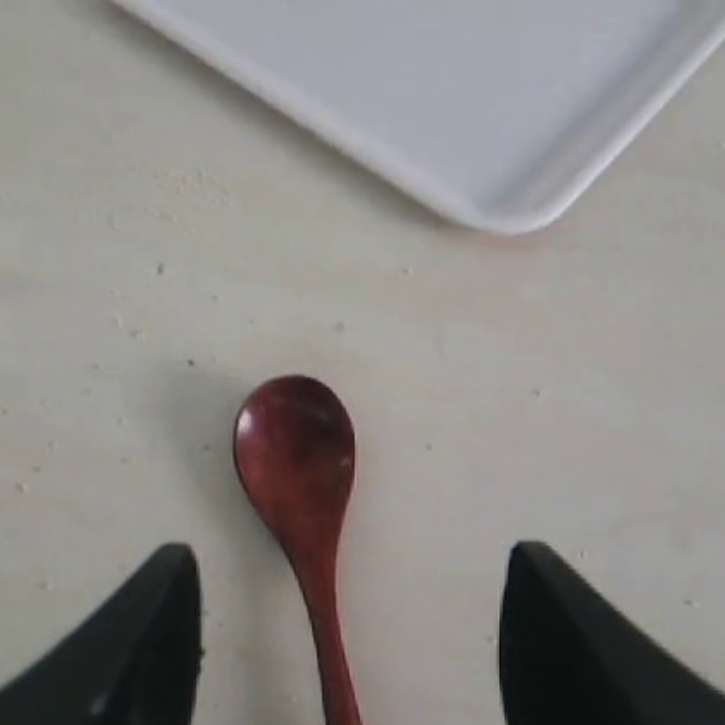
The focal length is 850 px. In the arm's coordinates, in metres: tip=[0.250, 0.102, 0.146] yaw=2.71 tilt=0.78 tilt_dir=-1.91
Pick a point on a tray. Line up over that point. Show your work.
Tray: at (491, 107)
Spot straight below the gripper: (383, 688)
Error right in the picture ~ 0.045 m
Error up in the picture ~ 0.232 m
Picture right, in the arm's axes = (cos(yaw), sin(yaw)) = (cos(2.71), sin(2.71)) = (-0.908, 0.418)
Picture up, in the arm's axes = (-sin(yaw), cos(yaw)) = (-0.418, -0.908)
Move = error right * picture right + error up * picture up = 0.045 * (-0.908, 0.418) + 0.232 * (-0.418, -0.908) = (-0.138, -0.192) m
Goal = tip + move = (0.250, 0.102) + (-0.138, -0.192) = (0.112, -0.090) m
Length of the move = sqrt((-0.138)**2 + (-0.192)**2) = 0.236 m
Lined up to begin with (within 0.02 m)? 0.236 >= 0.02, so no
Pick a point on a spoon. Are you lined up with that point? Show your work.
Spoon: at (293, 434)
Spot straight below the gripper: (383, 688)
Error right in the picture ~ -0.029 m
Error up in the picture ~ 0.077 m
Picture right, in the arm's axes = (cos(yaw), sin(yaw)) = (cos(2.71), sin(2.71)) = (-0.908, 0.418)
Picture up, in the arm's axes = (-sin(yaw), cos(yaw)) = (-0.418, -0.908)
Move = error right * picture right + error up * picture up = -0.029 * (-0.908, 0.418) + 0.077 * (-0.418, -0.908) = (-0.006, -0.082) m
Goal = tip + move = (0.250, 0.102) + (-0.006, -0.082) = (0.244, 0.020) m
Length of the move = sqrt((-0.006)**2 + (-0.082)**2) = 0.082 m
Lined up (within 0.02 m)? 0.082 >= 0.02, so no
